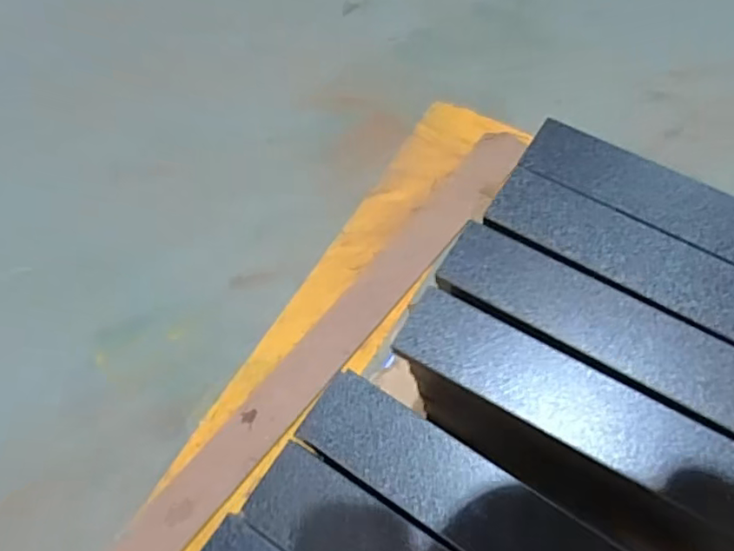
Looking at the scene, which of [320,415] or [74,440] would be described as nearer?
[320,415]

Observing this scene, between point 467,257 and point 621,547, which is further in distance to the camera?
point 467,257

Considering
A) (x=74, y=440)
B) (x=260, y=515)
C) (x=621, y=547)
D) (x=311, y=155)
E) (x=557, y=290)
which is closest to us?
(x=621, y=547)

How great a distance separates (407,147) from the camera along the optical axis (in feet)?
2.525

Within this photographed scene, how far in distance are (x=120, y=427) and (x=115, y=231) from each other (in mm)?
244

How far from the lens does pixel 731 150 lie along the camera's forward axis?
0.719 meters

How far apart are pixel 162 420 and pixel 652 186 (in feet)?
1.756

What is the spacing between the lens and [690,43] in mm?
1703

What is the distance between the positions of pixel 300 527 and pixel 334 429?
45 mm

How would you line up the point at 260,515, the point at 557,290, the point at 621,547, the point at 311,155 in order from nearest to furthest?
the point at 621,547, the point at 260,515, the point at 557,290, the point at 311,155

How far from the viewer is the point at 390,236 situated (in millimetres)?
723

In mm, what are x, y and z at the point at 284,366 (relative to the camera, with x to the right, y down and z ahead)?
(-87, 97, 669)

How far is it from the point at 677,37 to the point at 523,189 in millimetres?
1681

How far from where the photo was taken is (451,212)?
0.723 metres

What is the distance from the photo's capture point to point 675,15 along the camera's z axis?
5.342 feet

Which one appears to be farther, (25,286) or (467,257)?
(25,286)

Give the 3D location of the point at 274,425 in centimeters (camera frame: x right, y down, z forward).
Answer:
(-9.4, 15.5, 64.5)

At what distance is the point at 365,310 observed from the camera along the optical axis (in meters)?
0.702

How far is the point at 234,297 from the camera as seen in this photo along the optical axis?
0.719 m

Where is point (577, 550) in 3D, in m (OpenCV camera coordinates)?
(0.091, 0.119, 0.258)

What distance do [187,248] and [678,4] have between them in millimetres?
1529

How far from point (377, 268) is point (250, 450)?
24.0 cm

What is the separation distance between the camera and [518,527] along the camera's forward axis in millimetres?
266
